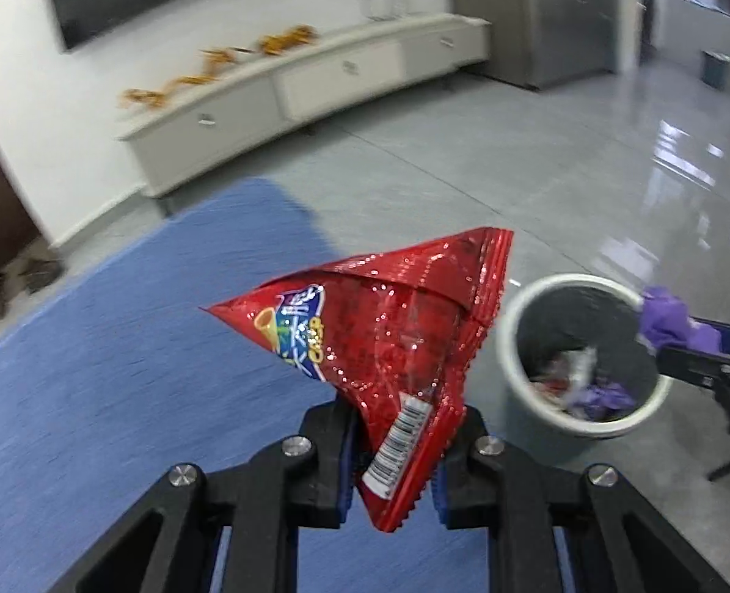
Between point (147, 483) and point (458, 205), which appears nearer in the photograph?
point (147, 483)

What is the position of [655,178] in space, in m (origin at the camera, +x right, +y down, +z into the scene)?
(1.045, -0.420, 1.007)

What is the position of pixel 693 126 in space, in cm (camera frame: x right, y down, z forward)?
(173.2, -88.8, 126.0)

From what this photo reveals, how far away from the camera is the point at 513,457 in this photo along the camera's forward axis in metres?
0.07

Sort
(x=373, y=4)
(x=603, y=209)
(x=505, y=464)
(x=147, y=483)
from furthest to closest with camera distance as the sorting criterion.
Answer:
(x=373, y=4) → (x=603, y=209) → (x=147, y=483) → (x=505, y=464)

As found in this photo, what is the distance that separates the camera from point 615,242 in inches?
33.48

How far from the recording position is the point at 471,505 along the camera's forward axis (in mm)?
69

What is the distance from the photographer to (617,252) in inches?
32.43

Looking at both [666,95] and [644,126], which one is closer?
[644,126]

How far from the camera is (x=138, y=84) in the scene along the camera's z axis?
117.7cm

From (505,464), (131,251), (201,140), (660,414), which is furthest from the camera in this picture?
(201,140)

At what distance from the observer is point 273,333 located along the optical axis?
10.7 centimetres

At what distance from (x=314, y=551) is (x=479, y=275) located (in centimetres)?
16.6

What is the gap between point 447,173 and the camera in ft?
3.94

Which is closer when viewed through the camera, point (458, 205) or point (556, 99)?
point (458, 205)

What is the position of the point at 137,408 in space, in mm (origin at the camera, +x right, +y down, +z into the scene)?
(-176, 87, 241)

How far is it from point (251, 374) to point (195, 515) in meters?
0.19

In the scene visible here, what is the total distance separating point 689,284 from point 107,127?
6.982ft

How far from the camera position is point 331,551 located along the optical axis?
0.16m

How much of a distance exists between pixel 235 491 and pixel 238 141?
1.50m

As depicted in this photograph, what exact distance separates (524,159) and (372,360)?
4.361ft

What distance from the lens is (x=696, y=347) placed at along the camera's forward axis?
14.2 cm

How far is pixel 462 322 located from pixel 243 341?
211 millimetres
